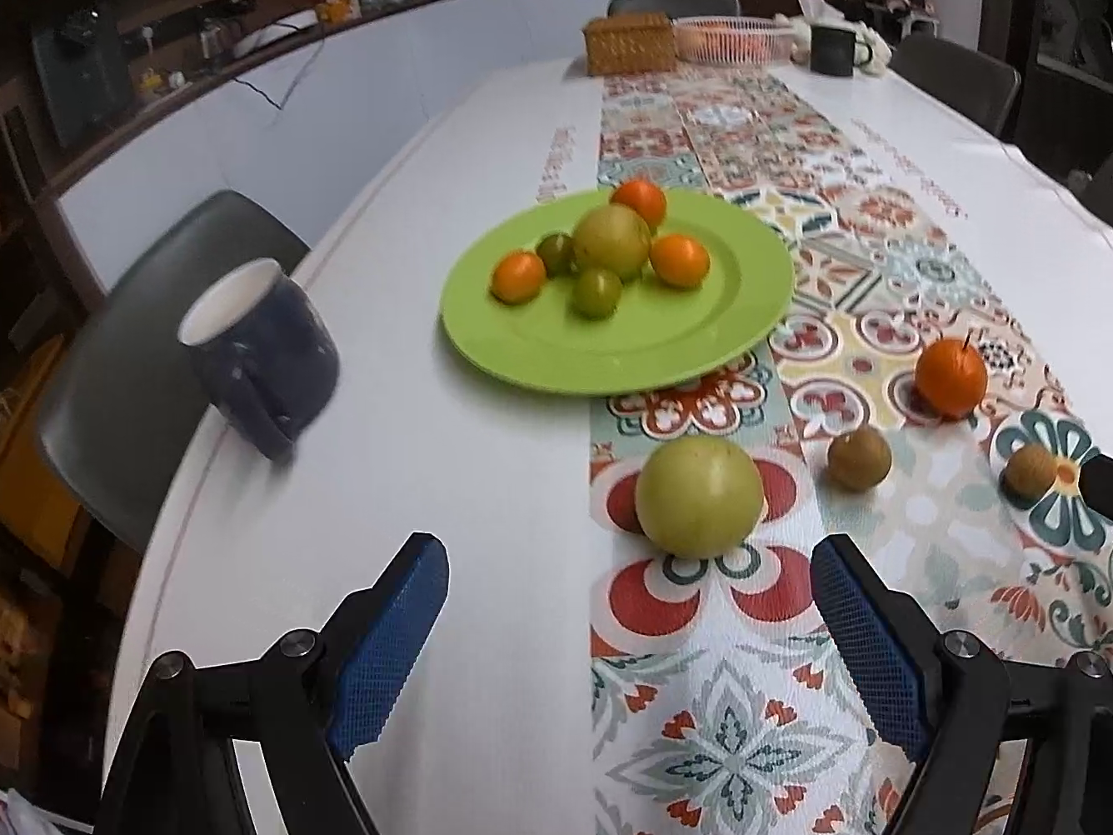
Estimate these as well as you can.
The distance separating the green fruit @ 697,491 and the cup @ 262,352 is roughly 9 in.
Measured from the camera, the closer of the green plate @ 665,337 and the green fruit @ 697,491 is the green fruit.
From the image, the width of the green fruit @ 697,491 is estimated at 2 in.
